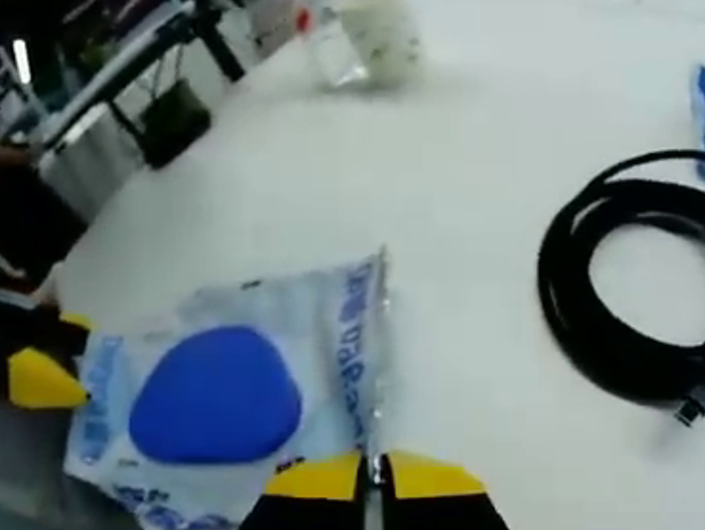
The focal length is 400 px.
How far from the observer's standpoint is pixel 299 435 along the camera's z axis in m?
0.153

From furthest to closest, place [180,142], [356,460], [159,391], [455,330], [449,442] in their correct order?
[180,142] → [159,391] → [455,330] → [449,442] → [356,460]

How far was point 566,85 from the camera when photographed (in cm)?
22.9

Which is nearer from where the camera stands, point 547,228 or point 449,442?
point 449,442

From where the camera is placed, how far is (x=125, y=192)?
1.546ft

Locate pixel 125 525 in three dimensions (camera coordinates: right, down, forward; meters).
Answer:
(-0.120, 0.135, 0.155)

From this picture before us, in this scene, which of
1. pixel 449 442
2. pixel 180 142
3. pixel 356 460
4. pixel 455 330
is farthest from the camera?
pixel 180 142

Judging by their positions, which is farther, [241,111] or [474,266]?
[241,111]

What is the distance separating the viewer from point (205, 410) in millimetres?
171

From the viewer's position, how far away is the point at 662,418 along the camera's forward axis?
10.0 centimetres

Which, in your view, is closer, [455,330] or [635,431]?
[635,431]

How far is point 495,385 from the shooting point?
0.448 feet

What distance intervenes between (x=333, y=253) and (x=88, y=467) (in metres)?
0.191

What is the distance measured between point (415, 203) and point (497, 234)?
0.053 meters

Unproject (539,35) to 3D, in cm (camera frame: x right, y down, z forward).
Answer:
(16.4, -20.4, 29.0)

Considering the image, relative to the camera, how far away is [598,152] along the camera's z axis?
0.182m

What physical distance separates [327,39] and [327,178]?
15.7 centimetres

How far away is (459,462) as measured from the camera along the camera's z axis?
0.125 metres

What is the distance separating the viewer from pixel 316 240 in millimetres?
231

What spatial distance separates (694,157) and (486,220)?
108mm

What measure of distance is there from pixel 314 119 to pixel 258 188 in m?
0.087

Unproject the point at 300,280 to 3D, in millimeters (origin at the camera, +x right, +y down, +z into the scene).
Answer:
(-26, 8, 203)

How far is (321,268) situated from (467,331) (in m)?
0.085
